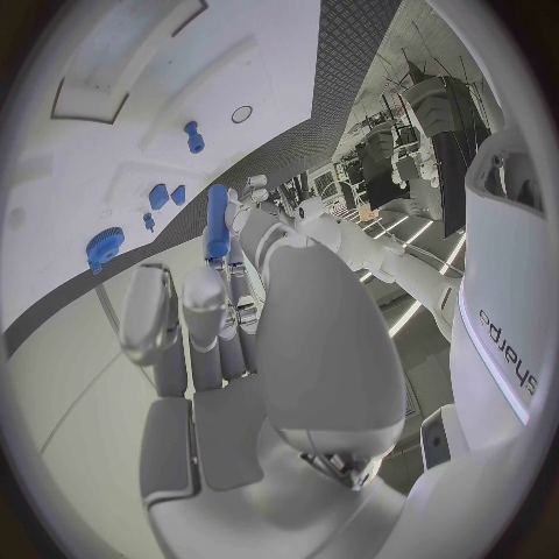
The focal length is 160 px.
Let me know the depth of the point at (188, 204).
about 26.4 centimetres
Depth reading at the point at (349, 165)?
about 233.8 centimetres
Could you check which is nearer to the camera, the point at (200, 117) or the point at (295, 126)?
the point at (200, 117)
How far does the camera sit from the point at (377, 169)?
about 184.7 centimetres
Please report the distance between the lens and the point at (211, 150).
about 15.1 centimetres
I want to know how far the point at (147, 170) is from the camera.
about 11.0 centimetres
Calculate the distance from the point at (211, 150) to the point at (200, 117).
about 5.8 centimetres
